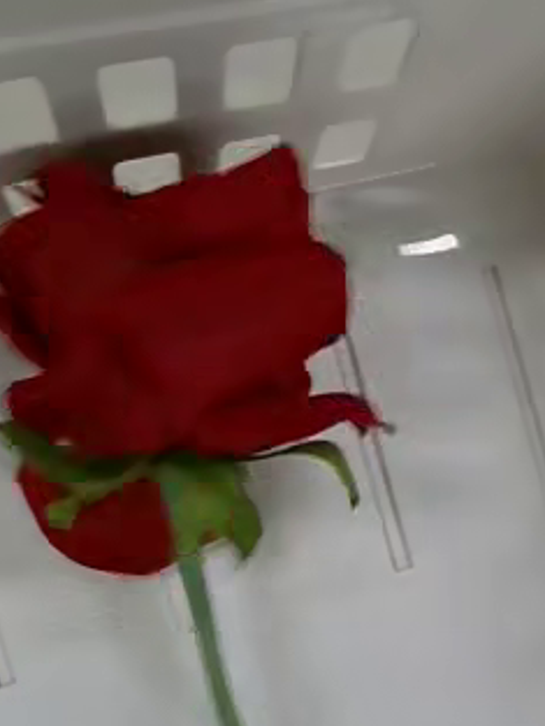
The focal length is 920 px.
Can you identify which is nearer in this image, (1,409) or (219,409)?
(219,409)

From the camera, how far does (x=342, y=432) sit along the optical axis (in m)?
0.25

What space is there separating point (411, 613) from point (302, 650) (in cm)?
3.2

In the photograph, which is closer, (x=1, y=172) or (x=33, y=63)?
(x=33, y=63)

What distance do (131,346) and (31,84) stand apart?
0.05 metres

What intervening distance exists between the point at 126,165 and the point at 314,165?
2.02 inches

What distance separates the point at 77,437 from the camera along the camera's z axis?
0.22 metres

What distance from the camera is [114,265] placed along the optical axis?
0.20 meters

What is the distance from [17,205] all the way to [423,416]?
11.7cm

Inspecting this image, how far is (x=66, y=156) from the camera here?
0.21m

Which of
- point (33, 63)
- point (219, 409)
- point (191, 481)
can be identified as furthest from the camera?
point (191, 481)

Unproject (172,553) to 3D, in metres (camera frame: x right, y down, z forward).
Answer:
(-0.025, 0.049, 0.231)

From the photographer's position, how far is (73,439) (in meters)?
0.22

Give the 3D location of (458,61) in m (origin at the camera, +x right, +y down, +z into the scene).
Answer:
(0.041, -0.066, 0.208)

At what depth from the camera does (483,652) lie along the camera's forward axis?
0.798 ft

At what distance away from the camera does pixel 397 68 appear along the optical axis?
207 mm

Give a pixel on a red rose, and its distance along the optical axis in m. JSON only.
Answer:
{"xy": [163, 346], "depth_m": 0.190}

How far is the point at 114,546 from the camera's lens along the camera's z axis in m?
0.23
